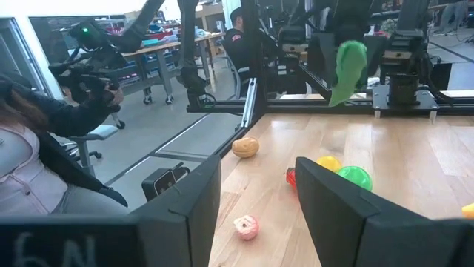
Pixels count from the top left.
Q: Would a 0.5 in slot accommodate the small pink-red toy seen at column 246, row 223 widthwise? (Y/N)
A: N
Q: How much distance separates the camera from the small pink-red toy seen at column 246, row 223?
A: 0.300 m
